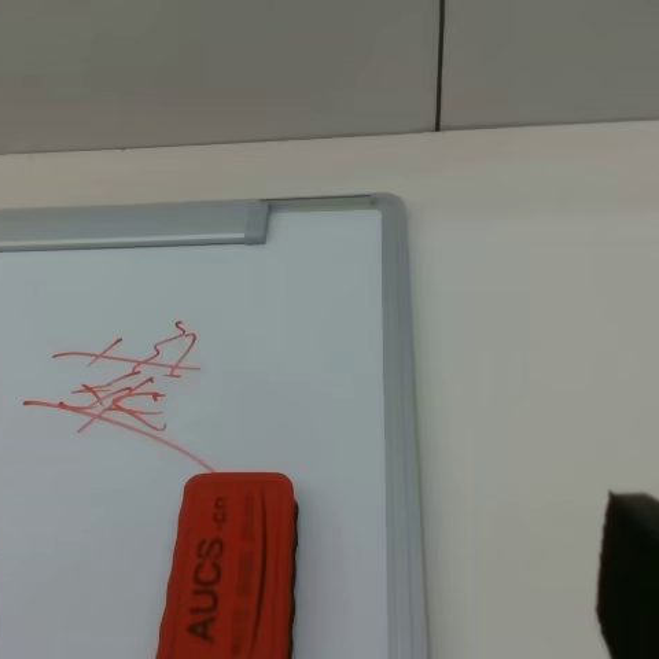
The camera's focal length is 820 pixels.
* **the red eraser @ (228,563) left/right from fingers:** 20 millimetres left
